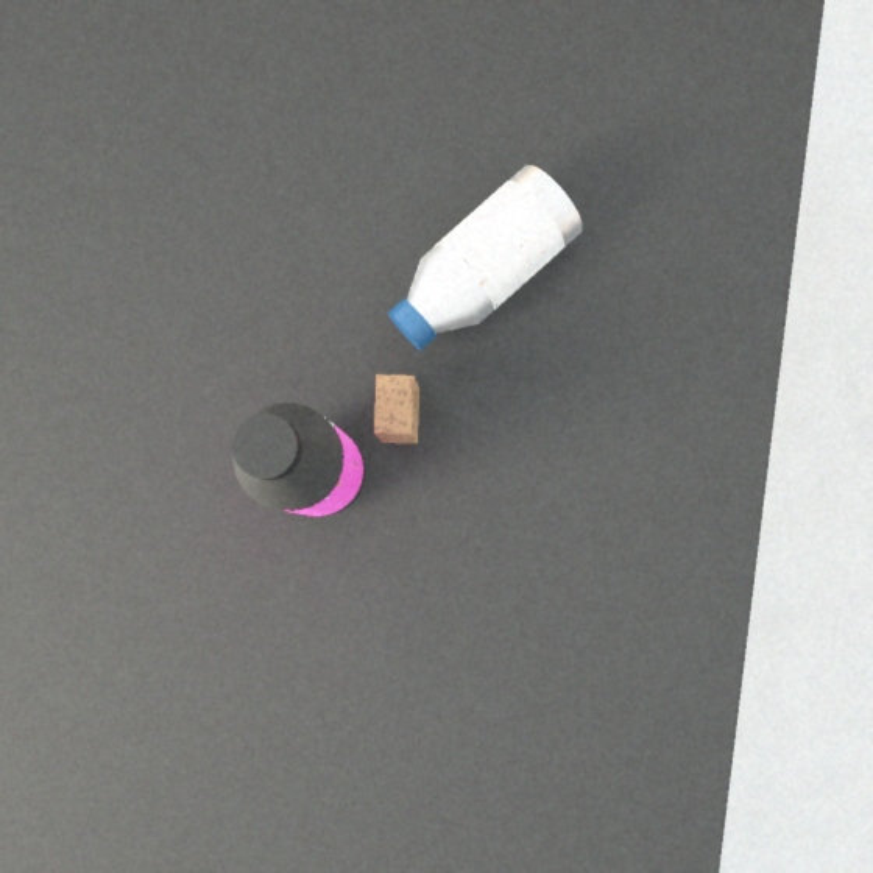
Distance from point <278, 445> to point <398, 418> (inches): 4.6
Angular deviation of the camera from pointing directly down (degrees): 7
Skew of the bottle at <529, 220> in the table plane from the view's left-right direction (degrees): 42
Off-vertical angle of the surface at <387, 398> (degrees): 90
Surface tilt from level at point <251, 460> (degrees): 0
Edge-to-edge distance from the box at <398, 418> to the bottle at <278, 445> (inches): 0.6
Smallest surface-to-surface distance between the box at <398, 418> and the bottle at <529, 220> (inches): 0.8
